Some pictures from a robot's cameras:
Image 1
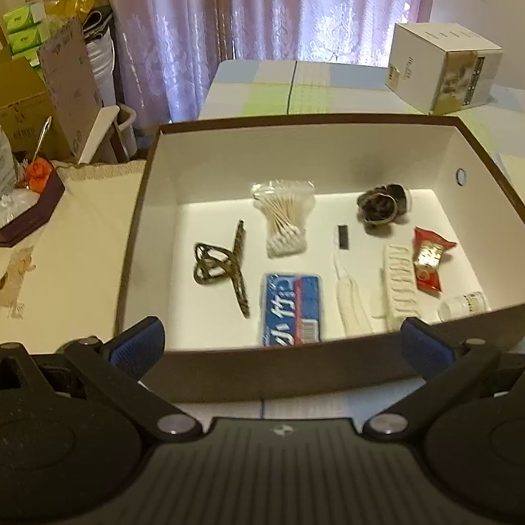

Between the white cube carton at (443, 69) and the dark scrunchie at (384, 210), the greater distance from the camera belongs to the white cube carton.
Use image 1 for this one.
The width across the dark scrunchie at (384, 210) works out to 5.9 cm.
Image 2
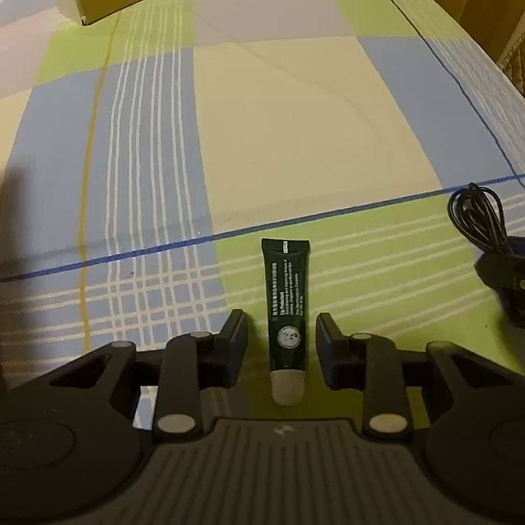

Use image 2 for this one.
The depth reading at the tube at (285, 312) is 16.7 cm.
